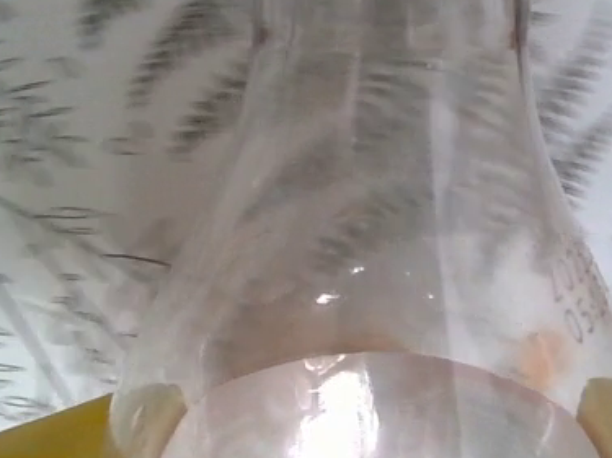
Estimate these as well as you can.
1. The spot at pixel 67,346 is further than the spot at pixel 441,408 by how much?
2.4 inches.
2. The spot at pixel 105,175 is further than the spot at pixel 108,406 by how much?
1.4 inches.
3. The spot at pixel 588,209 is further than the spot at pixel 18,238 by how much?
1.8 inches.
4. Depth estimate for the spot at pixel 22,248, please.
4.7 inches.
